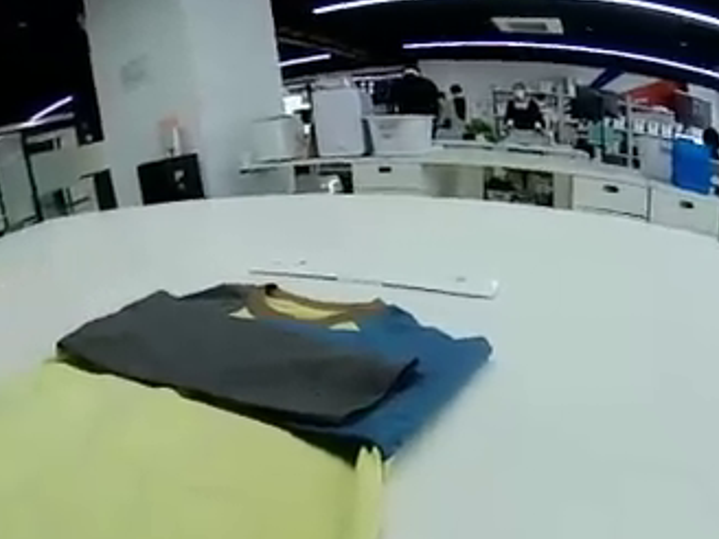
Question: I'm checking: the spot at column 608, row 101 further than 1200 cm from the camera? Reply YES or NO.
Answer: NO

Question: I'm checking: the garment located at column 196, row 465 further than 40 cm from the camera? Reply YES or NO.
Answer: NO

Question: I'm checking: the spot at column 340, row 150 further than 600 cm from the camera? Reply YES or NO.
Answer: NO

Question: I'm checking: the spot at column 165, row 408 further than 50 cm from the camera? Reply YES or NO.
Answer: NO

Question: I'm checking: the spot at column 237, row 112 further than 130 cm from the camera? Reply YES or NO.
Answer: YES

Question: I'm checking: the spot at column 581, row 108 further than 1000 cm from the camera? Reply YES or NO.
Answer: NO

